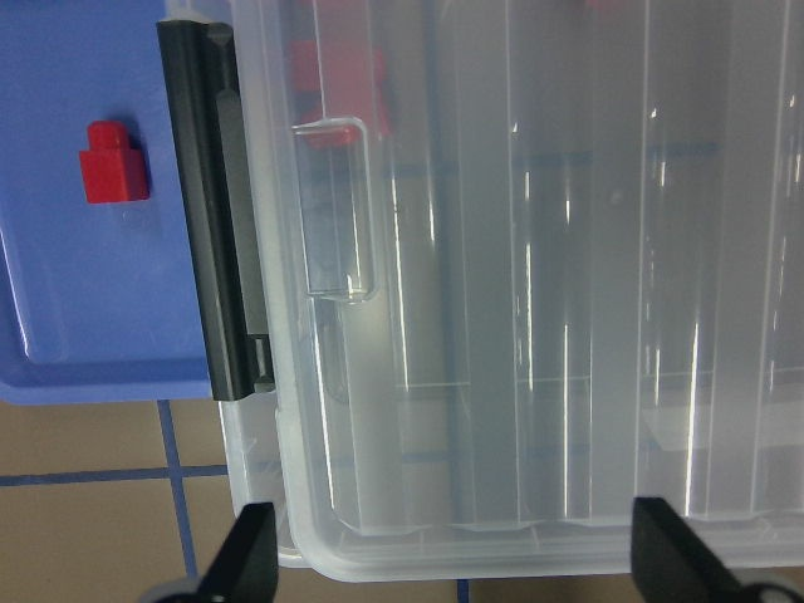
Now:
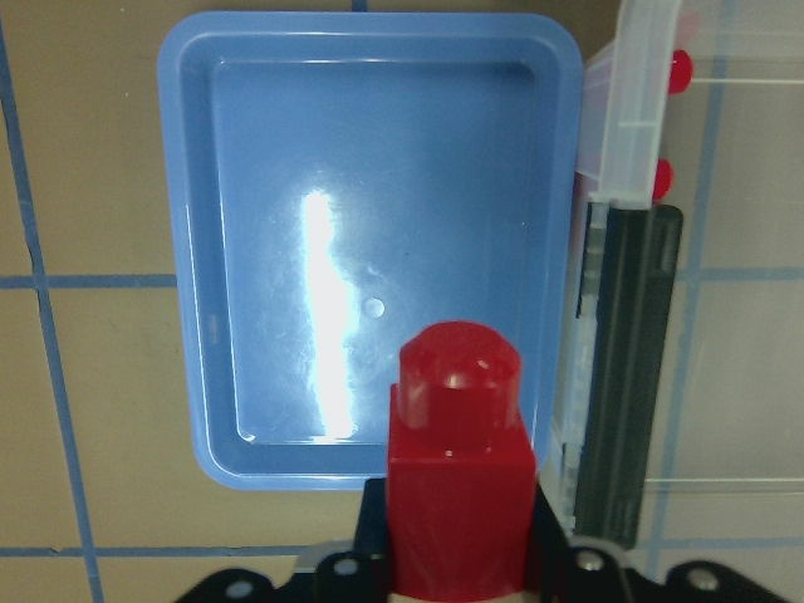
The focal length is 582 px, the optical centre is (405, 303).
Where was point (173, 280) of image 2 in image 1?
out of view
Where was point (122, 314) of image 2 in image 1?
out of view
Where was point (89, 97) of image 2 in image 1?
out of view
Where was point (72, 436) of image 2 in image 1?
out of view
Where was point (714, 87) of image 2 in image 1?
out of view
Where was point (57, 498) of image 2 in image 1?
out of view
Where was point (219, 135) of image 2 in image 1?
out of view
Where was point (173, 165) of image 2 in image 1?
out of view
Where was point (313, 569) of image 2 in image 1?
on the gripper
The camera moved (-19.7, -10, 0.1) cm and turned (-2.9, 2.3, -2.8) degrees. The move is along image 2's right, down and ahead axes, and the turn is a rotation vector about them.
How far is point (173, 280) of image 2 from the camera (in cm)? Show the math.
In image 1: out of view, so can't triangulate
Depth by eye: about 42.4 cm
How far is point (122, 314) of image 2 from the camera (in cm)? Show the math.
In image 1: out of view, so can't triangulate
Depth by eye: about 43.1 cm
